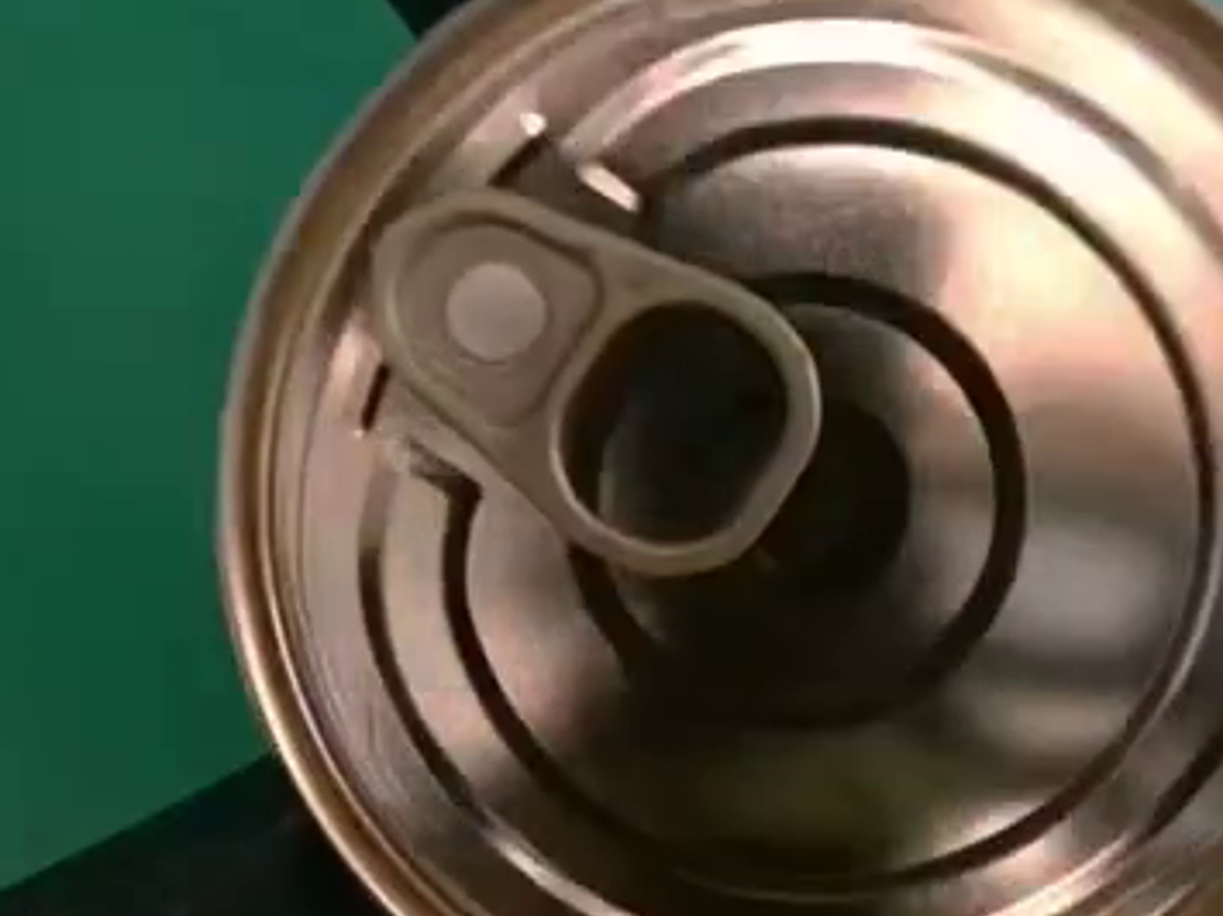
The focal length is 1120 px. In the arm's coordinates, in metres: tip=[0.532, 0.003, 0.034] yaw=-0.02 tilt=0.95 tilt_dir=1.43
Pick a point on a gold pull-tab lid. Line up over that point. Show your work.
Gold pull-tab lid: at (828, 487)
Where the gripper would land: (803, 733)
Offset right in the image ≈ -0.005 m (measured in the arm's xy plane; from this camera angle, the point appears right of the landing spot)
Offset up in the image ≈ 0.007 m
Image right, in the arm's axes = (cos(yaw), sin(yaw)) = (cos(-0.02), sin(-0.02)) = (1.000, -0.020)
Image up, in the arm's axes = (-sin(yaw), cos(yaw)) = (0.020, 1.000)
Move = offset right × image right + offset up × image up = -0.005 × (1.000, -0.020) + 0.007 × (0.020, 1.000) = (-0.005, 0.007) m
New position = tip + move = (0.532, 0.003) + (-0.005, 0.007) = (0.527, 0.010) m
Length of the move = √((-0.005)² + 0.007²) = 0.009 m
Lined up already (within 0.02 m)? 0.009 < 0.02, so yes
